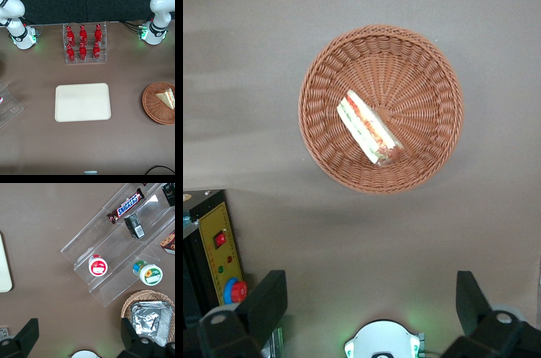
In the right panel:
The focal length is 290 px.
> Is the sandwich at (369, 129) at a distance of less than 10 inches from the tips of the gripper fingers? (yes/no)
No
